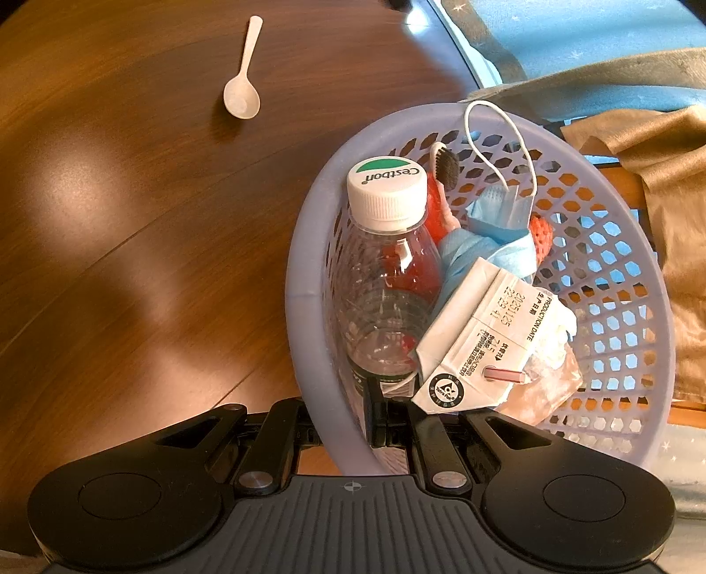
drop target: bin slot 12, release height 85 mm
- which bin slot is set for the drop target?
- Slot 12
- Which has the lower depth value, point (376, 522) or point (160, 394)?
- point (376, 522)
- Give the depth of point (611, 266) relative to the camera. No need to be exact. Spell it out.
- sixteen centimetres
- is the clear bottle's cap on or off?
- On
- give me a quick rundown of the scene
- A light purple basket with a perforated side holds a mix of discarded-looking items, including a bottle, a carton and a face mask. It's next to a dark brown wood surface with a white spoon on it. Blue and tan fabric is visible on the right, and a black gripper comes in from the bottom.
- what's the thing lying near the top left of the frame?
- It's a small white spoon lying on the brown wood surface.
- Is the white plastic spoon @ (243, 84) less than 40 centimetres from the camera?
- yes
